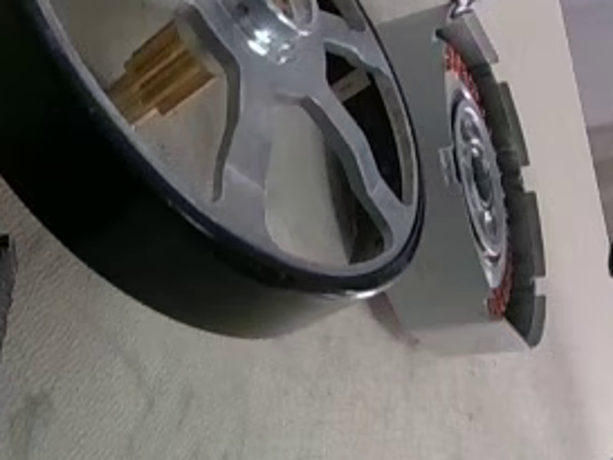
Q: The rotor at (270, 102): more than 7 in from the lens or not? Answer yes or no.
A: No
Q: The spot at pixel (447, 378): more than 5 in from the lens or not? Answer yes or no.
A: Yes
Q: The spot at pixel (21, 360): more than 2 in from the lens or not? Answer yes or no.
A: Yes
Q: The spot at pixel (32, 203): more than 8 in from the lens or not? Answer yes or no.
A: No
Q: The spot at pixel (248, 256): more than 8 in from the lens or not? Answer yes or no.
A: No
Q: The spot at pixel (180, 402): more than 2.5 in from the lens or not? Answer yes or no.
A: Yes
